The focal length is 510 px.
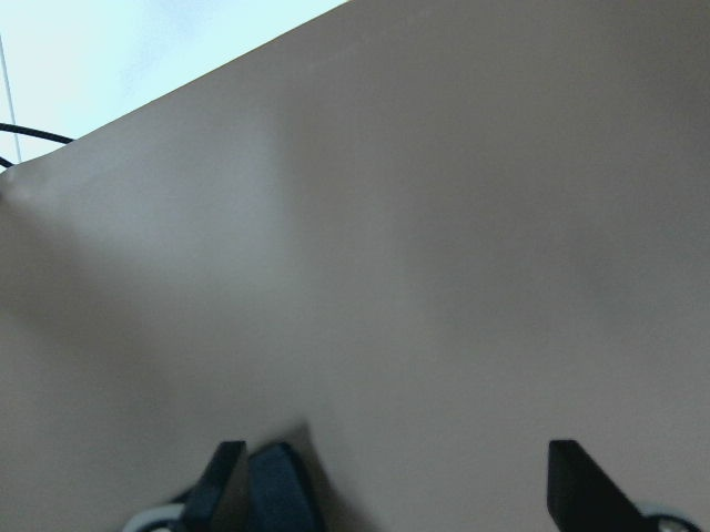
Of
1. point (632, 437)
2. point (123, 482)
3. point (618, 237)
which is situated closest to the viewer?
point (632, 437)

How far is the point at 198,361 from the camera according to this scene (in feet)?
0.908

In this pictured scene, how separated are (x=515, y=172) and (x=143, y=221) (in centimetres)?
21.8

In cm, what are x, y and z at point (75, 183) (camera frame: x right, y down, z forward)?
(-18.3, -5.3, 33.5)

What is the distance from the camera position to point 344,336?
0.254 metres

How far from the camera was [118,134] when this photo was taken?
1.092ft

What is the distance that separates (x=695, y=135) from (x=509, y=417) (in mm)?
156

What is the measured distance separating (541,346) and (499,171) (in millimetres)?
89

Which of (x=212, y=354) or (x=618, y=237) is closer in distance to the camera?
(x=618, y=237)

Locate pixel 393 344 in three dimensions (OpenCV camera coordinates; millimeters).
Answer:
(18, 39, 247)

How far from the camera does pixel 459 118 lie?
268 millimetres

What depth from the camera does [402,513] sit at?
0.228m

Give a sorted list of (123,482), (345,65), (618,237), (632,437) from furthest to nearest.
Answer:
(345,65) > (123,482) > (618,237) > (632,437)

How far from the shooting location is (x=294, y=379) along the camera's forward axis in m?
0.258

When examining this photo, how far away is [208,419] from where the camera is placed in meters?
0.265

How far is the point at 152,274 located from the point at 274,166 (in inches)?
3.77

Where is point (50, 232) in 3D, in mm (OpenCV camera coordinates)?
(-196, -21, 327)

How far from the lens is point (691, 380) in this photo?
0.210 metres

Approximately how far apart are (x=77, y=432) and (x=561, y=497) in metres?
0.263

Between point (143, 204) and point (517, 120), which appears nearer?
point (517, 120)

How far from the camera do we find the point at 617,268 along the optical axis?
0.767 feet

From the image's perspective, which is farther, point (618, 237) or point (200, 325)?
point (200, 325)

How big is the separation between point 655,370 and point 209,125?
27.6 centimetres
